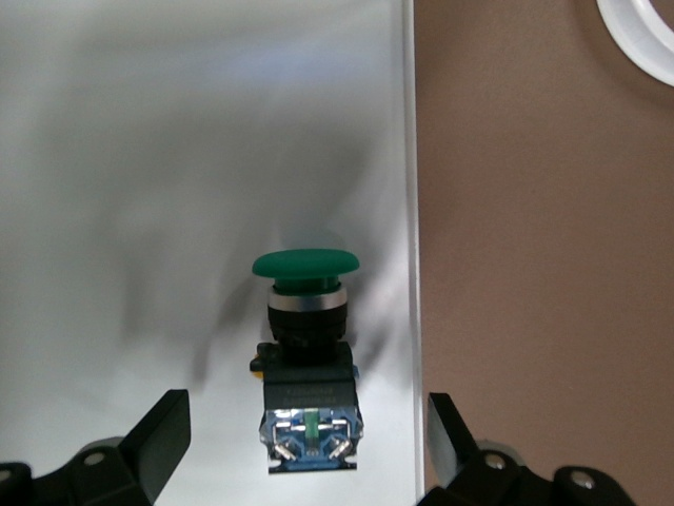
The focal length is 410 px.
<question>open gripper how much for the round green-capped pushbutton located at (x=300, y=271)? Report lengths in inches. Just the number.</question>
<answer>0.7</answer>
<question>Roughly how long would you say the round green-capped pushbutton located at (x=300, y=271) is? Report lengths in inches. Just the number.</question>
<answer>1.4</answer>
